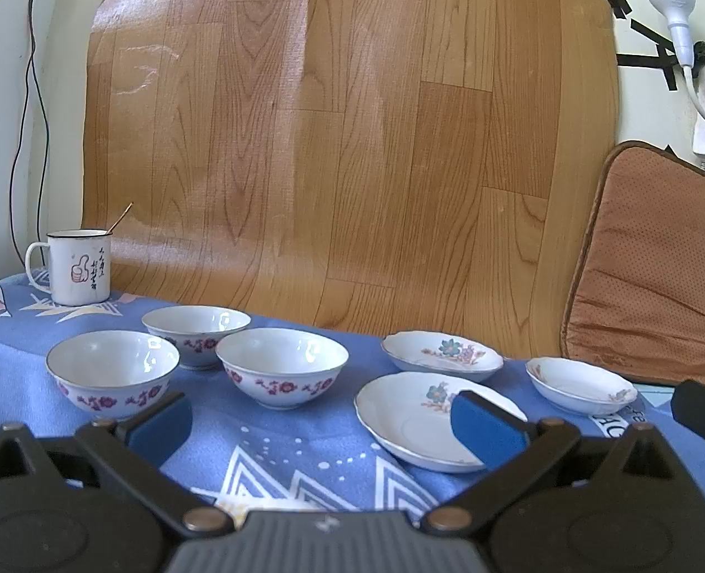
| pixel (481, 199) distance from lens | 47.9 cm. |
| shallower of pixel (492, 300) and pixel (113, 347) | Pixel (113, 347). |
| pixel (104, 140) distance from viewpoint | 51.6 cm. |
